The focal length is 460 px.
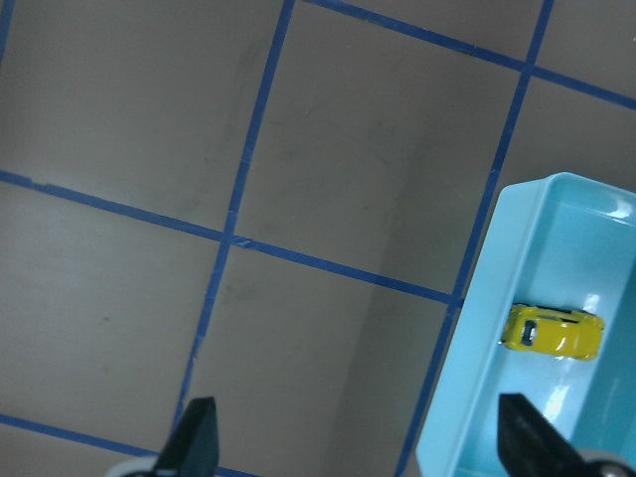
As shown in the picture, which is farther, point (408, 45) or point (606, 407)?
point (606, 407)

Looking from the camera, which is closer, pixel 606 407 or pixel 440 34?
pixel 440 34

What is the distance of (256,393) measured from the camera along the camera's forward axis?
0.48 metres

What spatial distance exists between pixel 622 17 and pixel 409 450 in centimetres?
48.3

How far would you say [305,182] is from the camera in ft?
1.47

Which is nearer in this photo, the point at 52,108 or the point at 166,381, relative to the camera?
the point at 52,108

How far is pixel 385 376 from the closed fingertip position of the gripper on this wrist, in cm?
33.4

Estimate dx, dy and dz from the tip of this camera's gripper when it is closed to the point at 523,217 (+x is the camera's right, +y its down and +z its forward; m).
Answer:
(0.158, -0.076, 0.226)

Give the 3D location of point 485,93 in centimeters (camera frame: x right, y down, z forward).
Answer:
(15.9, -13.9, 44.5)

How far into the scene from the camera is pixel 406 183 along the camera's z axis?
0.45m

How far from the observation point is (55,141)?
17.13 inches

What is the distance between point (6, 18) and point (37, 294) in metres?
0.26

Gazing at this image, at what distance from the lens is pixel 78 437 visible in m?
0.47

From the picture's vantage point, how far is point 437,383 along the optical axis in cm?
47.9

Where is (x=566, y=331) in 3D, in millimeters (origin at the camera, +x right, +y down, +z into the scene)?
(235, 88, 439)

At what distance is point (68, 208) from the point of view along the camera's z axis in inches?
17.47

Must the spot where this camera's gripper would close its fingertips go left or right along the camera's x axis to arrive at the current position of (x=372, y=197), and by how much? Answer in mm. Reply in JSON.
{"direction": "right", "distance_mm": 39}

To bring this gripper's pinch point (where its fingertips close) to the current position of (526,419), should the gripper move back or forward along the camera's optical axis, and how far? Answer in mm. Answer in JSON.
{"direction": "back", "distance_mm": 34}

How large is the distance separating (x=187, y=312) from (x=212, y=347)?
0.04 meters

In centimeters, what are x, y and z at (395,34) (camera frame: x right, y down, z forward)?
(7.0, -19.2, 43.4)

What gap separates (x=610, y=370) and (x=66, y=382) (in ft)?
1.85

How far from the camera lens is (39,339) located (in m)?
0.46

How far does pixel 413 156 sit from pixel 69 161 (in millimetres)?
330

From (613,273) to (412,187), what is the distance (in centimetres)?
22.7

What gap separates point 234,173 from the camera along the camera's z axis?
445mm
